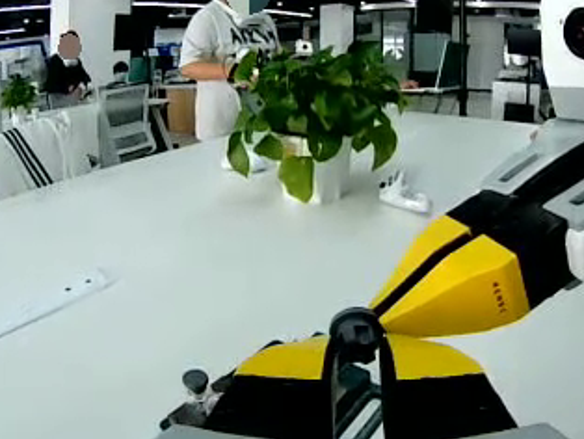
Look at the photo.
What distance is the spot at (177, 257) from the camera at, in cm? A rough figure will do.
57 centimetres from the camera.

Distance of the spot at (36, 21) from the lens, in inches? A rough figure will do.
Looks like 197 inches.

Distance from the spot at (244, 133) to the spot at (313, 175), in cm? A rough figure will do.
The distance is about 15 centimetres.

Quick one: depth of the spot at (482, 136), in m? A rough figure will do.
Looks like 1.16 metres.

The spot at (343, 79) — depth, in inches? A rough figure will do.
About 25 inches.

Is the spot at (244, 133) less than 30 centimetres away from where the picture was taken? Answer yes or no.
No

